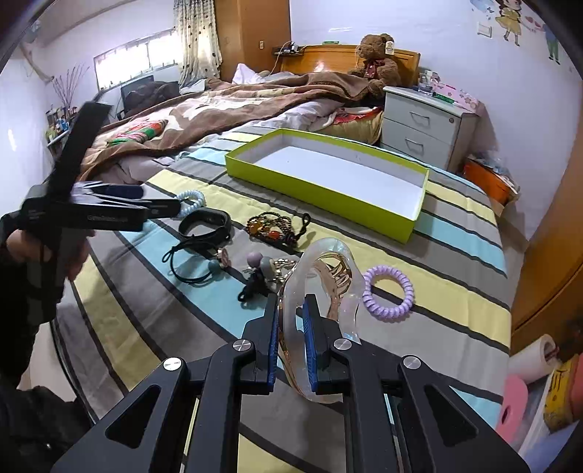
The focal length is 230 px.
Prompt: Which is more close to camera, the surface at (267, 397) or the surface at (425, 152)? Tell me briefly.
Response: The surface at (267, 397).

Prompt: Depth to the surface at (306, 388), please. Tell me briefly.
Response: I'd say 10.7 centimeters.

Prompt: I need the actual distance from the surface at (425, 152) to the surface at (176, 202), not the on-screen one. Tell me briefly.
Response: Approximately 104.1 centimeters.

Prompt: Of the surface at (296, 289) and the surface at (203, 205), is the latter farther from the camera? Answer yes or no.
Response: Yes.

Prompt: i need the depth for the surface at (176, 202)
Tell me briefly.
Response: It's roughly 20.4 centimeters from the lens.

Prompt: What's the distance to the surface at (122, 218) from the camera position? Tell me briefly.
Response: Depth: 13.7 centimeters.

Prompt: Please compute the straight-line distance between the surface at (122, 218) and the surface at (203, 205). Tell me briefly.
Response: Somewhere around 15.1 centimeters.

Prompt: Straight-line distance, the surface at (306, 388) to the surface at (296, 289)? Tell me briefly.
Response: Straight line: 6.0 centimeters.

